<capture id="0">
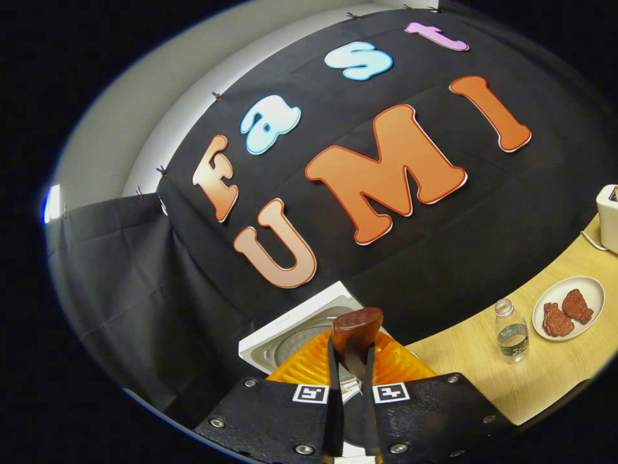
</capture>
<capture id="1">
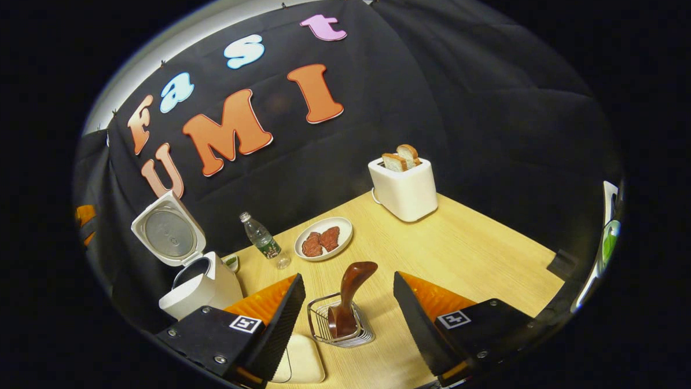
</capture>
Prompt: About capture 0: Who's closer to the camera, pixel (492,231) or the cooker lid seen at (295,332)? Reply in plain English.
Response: The cooker lid seen at (295,332) sits closer.

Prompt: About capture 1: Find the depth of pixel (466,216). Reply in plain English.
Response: I'd say 41.6 cm.

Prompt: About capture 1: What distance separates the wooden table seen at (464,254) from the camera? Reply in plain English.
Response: It's 31.8 cm away.

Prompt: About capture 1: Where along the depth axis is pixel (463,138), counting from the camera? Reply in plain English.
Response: It's 70.4 cm away.

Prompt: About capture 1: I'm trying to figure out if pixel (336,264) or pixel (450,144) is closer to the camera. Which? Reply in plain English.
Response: That's pixel (336,264).

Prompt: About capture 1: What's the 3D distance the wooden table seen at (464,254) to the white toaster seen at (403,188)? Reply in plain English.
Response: 23.0 cm

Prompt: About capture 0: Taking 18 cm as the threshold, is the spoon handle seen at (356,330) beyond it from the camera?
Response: No

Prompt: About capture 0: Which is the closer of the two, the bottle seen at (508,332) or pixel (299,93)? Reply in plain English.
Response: the bottle seen at (508,332)

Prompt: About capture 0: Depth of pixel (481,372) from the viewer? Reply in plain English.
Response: It's 22.9 cm away.

